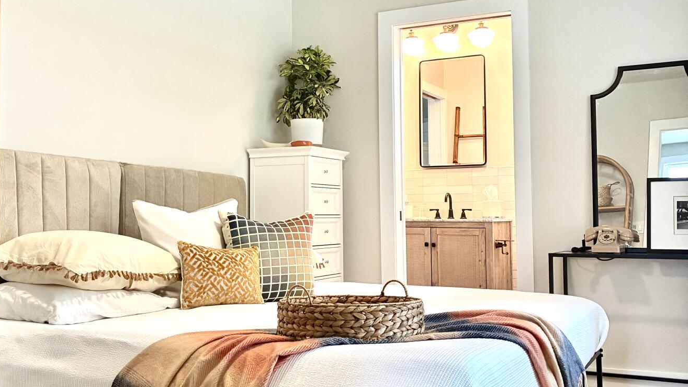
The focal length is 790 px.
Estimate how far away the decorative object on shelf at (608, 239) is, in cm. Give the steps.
Endpoints: (584, 239), (639, 239)
Actual span ≈ 26.5 cm
Apparent span = 639 - 584 = 55 px
Depth = focal length * actual span / apparent span = 790 * 26.5 / 55 = 380.6 cm
